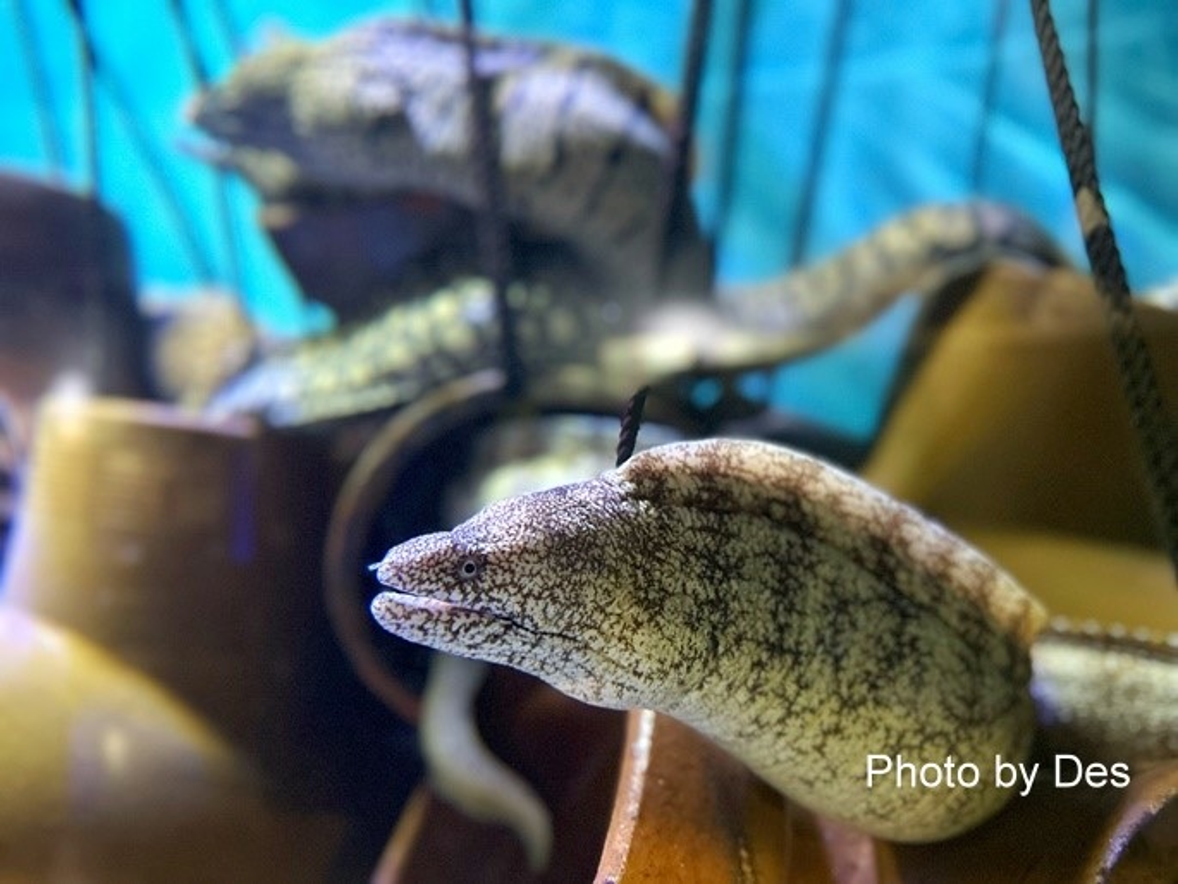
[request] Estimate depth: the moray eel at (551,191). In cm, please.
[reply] 73.3 cm
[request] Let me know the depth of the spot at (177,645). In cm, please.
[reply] 59.3 cm
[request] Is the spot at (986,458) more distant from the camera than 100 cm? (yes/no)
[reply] no
